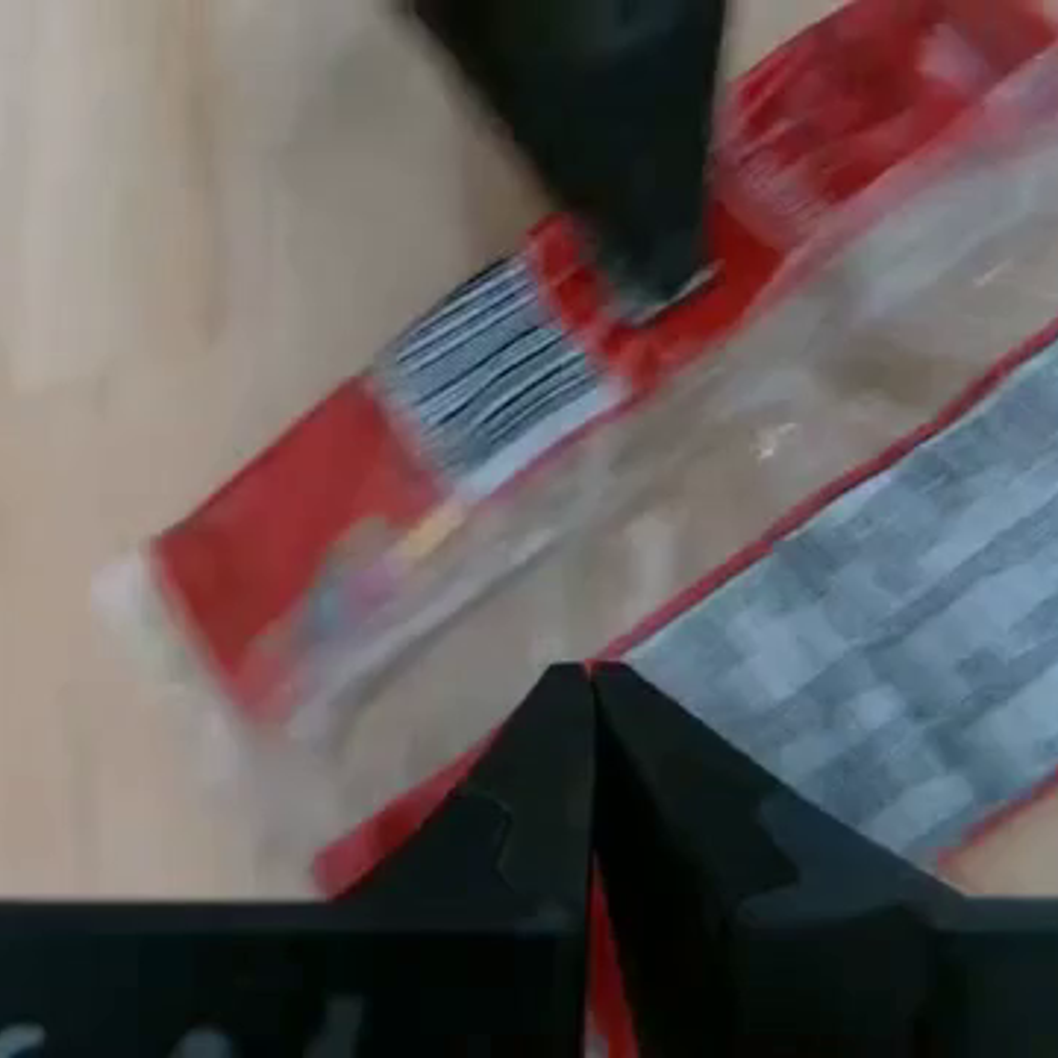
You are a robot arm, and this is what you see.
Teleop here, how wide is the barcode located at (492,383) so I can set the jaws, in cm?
Approx. 2.9cm.

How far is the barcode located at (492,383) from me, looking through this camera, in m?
Approx. 0.154m.

